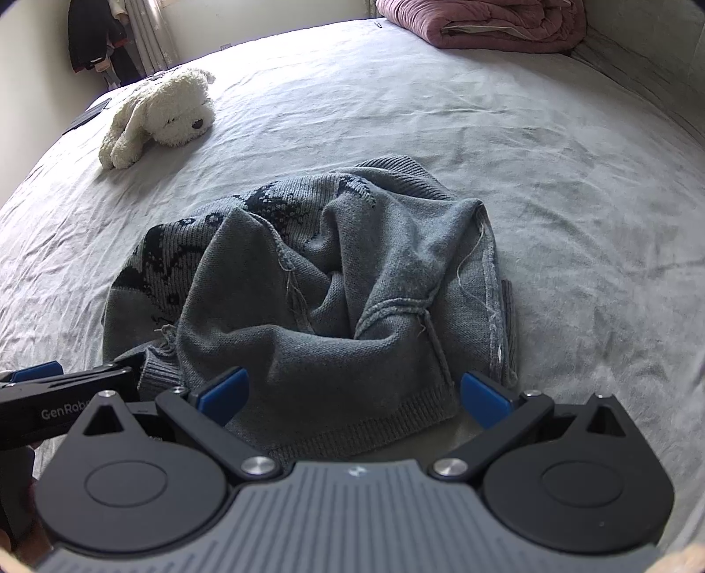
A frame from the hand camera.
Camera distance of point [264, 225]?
0.196 m.

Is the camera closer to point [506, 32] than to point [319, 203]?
Nope.

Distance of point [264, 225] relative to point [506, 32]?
Roughly 0.855 m in a straight line.

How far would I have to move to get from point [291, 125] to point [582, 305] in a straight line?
approx 0.406 m

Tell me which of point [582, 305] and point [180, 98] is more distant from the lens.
It's point [180, 98].

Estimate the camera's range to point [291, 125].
Around 0.404 m.

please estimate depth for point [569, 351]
That's 0.178 m.

